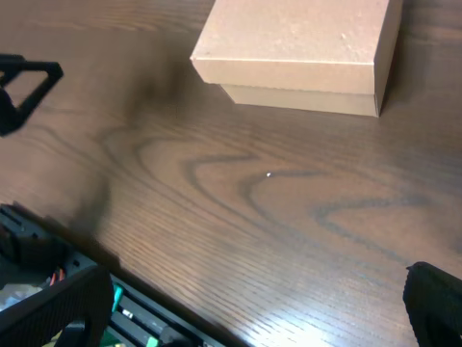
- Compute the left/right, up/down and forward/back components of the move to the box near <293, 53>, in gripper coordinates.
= 1.3 inches right / 2.0 inches up / 9.5 inches forward
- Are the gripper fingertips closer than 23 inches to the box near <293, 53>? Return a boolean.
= True
